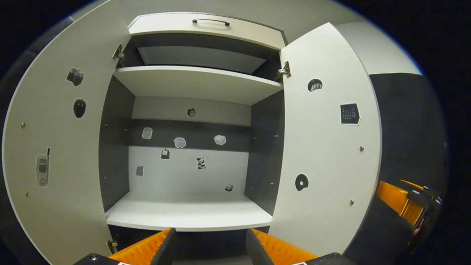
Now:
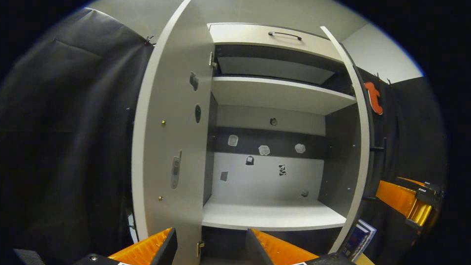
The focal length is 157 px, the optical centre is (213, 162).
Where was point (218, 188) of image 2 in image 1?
[134, 184]
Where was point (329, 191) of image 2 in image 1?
[254, 186]
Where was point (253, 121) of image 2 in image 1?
[170, 112]
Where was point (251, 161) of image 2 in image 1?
[166, 154]
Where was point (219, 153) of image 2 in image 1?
[133, 147]
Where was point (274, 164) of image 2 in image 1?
[192, 157]
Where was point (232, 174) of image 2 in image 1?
[147, 168]
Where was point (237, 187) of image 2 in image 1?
[153, 183]
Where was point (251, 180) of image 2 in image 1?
[168, 175]
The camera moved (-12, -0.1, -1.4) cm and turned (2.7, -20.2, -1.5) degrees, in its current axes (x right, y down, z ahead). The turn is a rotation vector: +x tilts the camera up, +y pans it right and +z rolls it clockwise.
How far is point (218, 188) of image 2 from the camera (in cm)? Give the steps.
Same point in image 1: (134, 184)
Lens distortion: too large to triangulate
Estimated depth ≈ 65.3 cm
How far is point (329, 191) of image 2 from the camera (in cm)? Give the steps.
Same point in image 1: (254, 186)
Lens distortion: too large to triangulate
Estimated depth ≈ 48.0 cm
